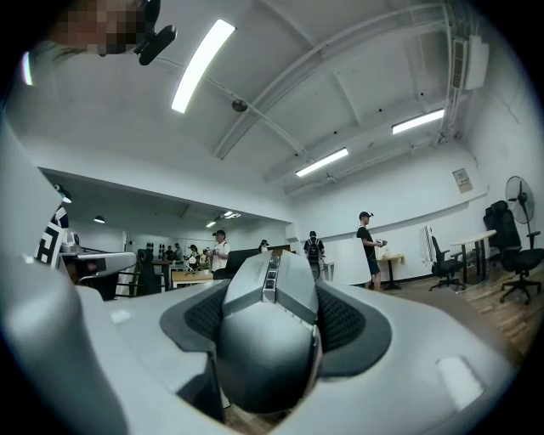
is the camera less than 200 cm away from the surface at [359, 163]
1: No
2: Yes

1: No

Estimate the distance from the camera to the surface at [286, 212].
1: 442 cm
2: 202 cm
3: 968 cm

1: 442 cm

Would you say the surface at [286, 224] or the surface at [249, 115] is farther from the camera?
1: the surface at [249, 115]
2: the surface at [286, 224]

2: the surface at [286, 224]

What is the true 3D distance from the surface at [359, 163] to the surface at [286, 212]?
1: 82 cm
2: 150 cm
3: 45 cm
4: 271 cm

4: 271 cm

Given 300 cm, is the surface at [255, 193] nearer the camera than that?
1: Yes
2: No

2: No

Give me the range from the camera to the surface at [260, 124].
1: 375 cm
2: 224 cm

2: 224 cm

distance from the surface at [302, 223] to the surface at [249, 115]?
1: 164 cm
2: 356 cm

2: 356 cm

